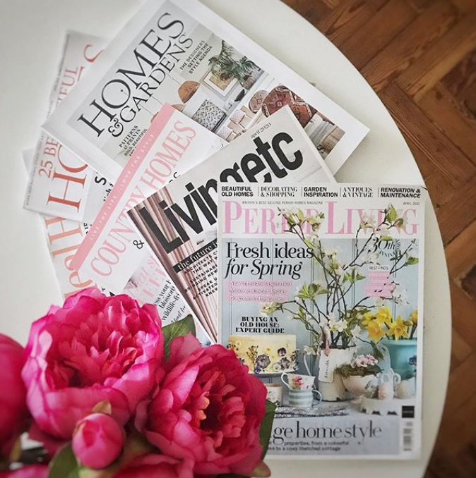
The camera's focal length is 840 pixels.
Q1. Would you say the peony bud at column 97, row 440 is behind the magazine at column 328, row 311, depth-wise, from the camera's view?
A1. No

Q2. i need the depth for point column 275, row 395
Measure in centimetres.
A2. I'd estimate 88.4 cm.

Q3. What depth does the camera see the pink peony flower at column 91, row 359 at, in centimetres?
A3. It's about 63.7 cm away.

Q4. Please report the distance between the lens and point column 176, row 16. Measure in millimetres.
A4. Roughly 885 mm.

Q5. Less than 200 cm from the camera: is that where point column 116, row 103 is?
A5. Yes

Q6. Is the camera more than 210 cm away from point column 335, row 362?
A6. No

